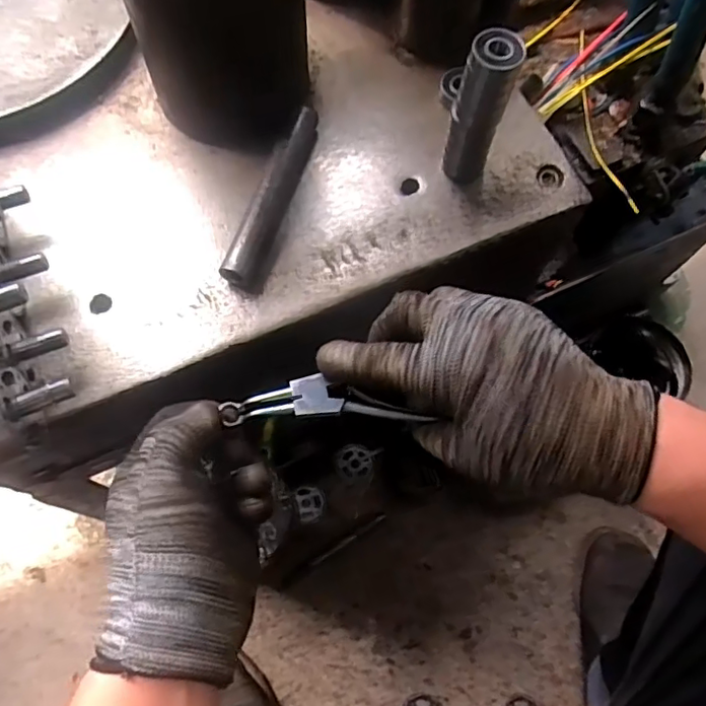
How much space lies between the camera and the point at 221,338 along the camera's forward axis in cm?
38.0

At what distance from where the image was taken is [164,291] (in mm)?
395

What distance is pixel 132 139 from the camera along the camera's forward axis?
43.3 cm

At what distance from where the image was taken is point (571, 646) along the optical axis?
28.79 inches

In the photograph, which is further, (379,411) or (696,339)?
(696,339)

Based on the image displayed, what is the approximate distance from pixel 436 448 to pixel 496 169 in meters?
0.22

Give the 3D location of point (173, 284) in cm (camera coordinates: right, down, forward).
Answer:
(-11.9, -4.6, 39.8)

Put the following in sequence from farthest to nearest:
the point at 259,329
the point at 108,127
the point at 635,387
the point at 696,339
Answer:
the point at 696,339
the point at 108,127
the point at 259,329
the point at 635,387

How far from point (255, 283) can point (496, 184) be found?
189 mm

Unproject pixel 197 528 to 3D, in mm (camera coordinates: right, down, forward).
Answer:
(-75, 85, 287)

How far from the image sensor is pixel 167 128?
1.437ft

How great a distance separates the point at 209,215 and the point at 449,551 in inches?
22.86

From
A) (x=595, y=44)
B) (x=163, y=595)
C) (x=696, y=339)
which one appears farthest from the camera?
(x=696, y=339)

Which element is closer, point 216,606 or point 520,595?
point 216,606

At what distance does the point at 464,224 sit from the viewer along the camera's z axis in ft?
1.37

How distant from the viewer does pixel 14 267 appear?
0.36m

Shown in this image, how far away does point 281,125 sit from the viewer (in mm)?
423

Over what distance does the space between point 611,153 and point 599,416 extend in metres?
0.37

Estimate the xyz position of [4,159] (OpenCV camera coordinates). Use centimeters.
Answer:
(-24.7, -13.7, 42.4)

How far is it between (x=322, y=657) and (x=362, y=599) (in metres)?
0.08

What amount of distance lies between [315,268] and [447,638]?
54.6 centimetres

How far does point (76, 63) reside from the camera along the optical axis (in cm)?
42.8

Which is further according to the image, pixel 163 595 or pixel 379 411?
pixel 379 411
